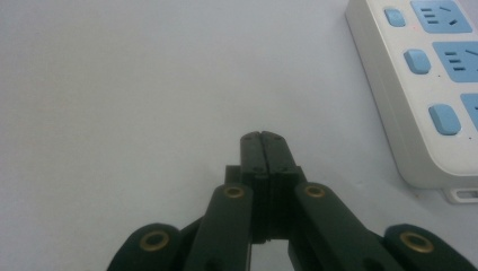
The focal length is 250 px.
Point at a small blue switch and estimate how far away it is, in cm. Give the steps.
Location: (415, 55)
Edge pixels: (412, 49), (424, 74)
Size in the image = sqrt((424 - 412)^2 + (74 - 49)^2) = 28 px
Real size: about 1.8 cm
Distance from the camera = focal length * real size / size in the image = 250 * 1.8 / 28 = 16.1 cm
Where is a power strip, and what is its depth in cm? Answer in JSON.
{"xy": [415, 36], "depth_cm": 16.4}
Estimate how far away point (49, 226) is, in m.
0.134
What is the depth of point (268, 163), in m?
0.085
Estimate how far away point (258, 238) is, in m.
0.082
